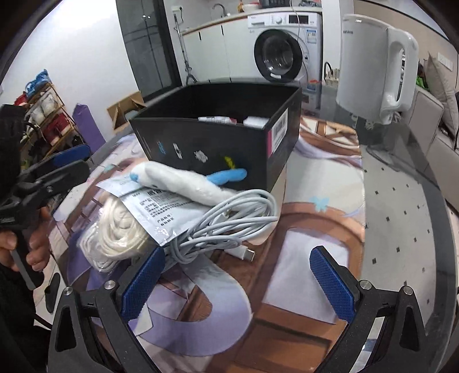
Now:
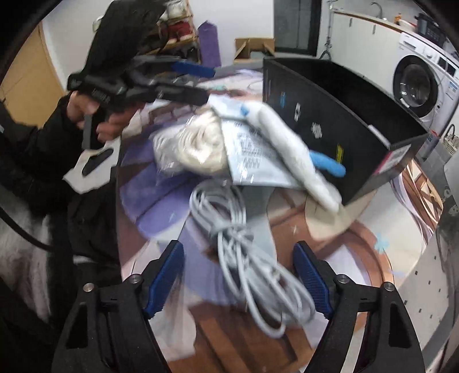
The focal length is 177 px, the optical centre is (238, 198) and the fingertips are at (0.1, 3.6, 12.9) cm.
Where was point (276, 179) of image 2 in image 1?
[194, 218]
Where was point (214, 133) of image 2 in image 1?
[122, 215]
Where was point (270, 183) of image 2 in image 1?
[191, 225]
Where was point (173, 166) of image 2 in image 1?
[106, 265]
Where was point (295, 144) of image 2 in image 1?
[190, 179]
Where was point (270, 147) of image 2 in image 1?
[172, 195]
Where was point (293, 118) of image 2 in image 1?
[177, 157]
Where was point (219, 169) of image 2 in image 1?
[143, 243]
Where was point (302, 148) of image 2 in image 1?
[198, 178]
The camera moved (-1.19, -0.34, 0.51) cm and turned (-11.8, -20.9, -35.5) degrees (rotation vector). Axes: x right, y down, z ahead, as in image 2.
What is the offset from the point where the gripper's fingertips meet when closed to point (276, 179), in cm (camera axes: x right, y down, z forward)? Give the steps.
Match in image 1: (194, 218)
Lens distortion: too large to triangulate
Depth by eye ≈ 12.4 cm
Right of the camera ≈ 2.8 cm
Down from the camera ≈ -1.4 cm
Offset = (right, down, depth) − fingertips = (2.8, -1.4, 12.4) − (0.1, 3.6, 12.9) = (2.7, -5.0, -0.5) cm
Between the fingers? no
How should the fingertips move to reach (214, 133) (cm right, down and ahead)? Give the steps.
Match in image 1: (122, 215)
Lens distortion: too large to triangulate
Depth by eye ≈ 14.3 cm
Right of the camera ≈ -2.0 cm
Down from the camera ≈ -5.6 cm
Offset = (right, down, depth) − fingertips = (-2.0, -5.6, 14.3) − (0.1, 3.6, 12.9) = (-2.1, -9.2, 1.4) cm
Between the fingers? no
